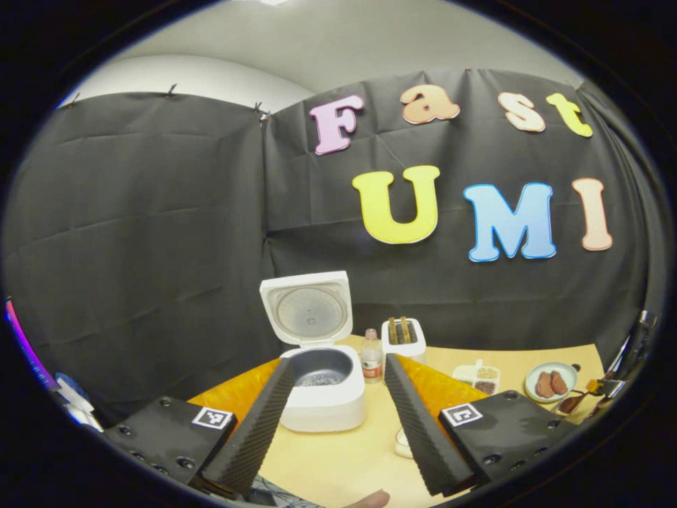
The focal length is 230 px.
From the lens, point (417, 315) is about 909 mm away.
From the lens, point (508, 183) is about 620 mm away.
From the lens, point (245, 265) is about 1069 mm away.
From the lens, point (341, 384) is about 464 mm away.
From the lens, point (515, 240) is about 654 mm away.
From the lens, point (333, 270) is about 1062 mm away.
